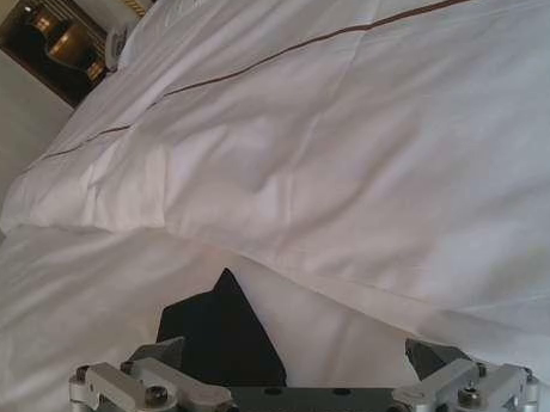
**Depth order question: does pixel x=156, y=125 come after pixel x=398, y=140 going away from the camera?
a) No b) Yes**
b)

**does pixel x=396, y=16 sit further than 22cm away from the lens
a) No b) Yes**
b)

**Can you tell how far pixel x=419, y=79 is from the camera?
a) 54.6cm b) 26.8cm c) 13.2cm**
b)

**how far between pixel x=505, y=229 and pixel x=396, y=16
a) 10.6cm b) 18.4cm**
b)

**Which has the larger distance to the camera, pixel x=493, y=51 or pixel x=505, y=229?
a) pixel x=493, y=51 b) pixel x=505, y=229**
a)

